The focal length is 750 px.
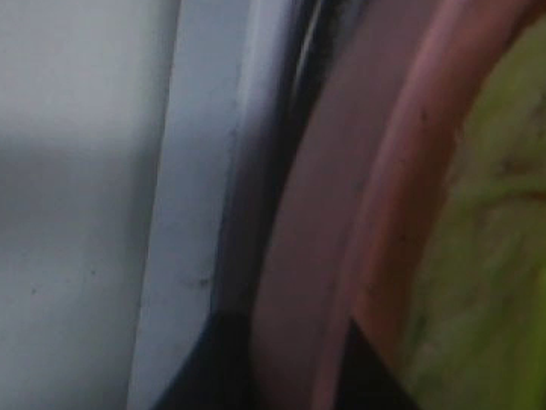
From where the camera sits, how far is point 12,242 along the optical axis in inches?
6.09

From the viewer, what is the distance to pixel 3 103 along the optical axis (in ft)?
0.485

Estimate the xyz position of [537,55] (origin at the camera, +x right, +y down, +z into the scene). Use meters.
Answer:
(0.045, -0.026, 0.129)

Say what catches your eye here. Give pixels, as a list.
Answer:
- sandwich (545,289)
- round pink plate (393,138)

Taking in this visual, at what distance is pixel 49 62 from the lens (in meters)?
0.150

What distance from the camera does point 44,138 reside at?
0.153 m

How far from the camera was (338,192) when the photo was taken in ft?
0.300

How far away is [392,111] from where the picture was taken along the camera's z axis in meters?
0.088

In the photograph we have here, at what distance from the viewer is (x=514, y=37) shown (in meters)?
0.128

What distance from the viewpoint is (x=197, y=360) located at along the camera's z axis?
99mm
